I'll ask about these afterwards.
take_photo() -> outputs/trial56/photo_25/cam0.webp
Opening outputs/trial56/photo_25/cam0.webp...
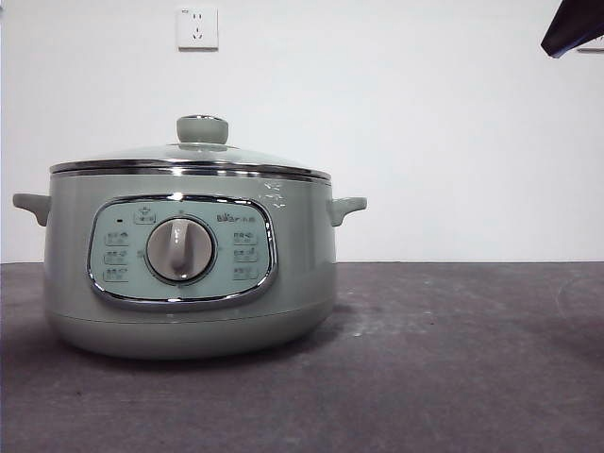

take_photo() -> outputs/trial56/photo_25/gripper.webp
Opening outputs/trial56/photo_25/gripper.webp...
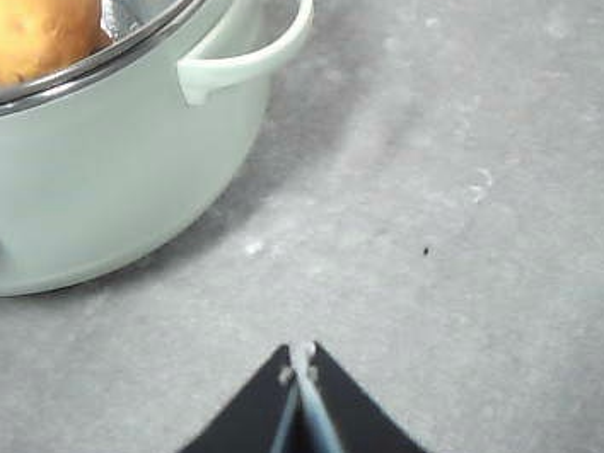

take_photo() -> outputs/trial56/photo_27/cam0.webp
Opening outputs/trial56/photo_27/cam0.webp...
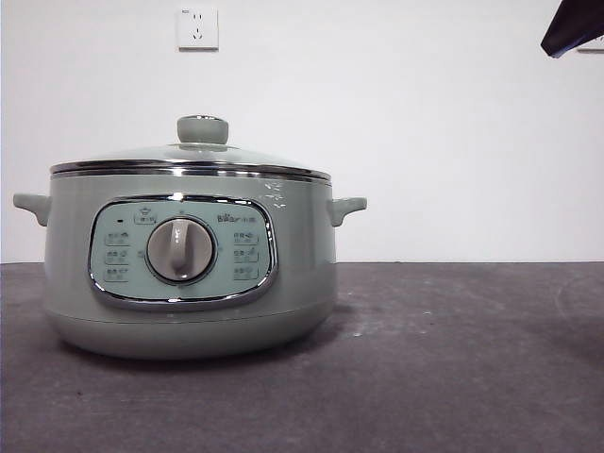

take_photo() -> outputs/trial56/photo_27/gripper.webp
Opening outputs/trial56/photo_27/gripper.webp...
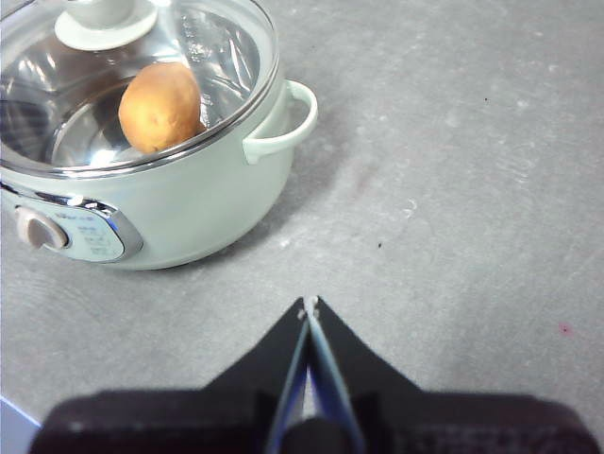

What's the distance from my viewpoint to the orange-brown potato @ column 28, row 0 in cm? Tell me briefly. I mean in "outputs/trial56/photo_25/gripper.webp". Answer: Roughly 34.2 cm from the viewpoint.
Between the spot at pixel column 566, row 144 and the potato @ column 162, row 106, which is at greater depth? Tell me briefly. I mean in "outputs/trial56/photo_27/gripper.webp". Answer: The spot at pixel column 566, row 144, by depth.
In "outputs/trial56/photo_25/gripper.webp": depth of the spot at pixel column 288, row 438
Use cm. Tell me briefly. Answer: About 10.8 cm.
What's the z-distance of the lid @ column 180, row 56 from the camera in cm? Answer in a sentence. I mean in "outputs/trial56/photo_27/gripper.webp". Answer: The camera is 40.0 cm from the lid @ column 180, row 56.
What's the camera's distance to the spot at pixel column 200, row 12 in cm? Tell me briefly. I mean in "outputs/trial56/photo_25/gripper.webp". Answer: 29.5 cm or so.
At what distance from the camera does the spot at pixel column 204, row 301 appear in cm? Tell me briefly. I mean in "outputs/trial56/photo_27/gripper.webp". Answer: Approximately 35.8 cm.
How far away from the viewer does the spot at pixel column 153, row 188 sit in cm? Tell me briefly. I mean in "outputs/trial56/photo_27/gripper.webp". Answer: 27.7 cm from the camera.
